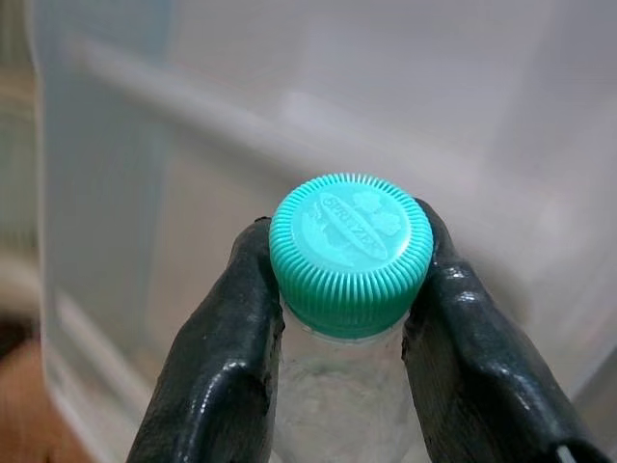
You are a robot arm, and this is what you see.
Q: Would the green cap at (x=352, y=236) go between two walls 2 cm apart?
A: no
